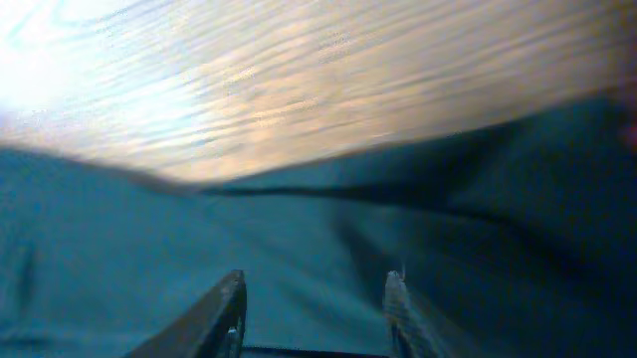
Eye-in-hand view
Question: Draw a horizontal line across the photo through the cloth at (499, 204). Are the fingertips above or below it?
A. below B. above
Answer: A

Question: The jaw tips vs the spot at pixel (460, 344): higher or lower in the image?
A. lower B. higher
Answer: B

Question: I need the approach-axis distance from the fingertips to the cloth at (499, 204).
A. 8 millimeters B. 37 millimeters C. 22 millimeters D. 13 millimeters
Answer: B

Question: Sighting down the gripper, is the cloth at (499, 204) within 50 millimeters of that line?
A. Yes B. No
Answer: B

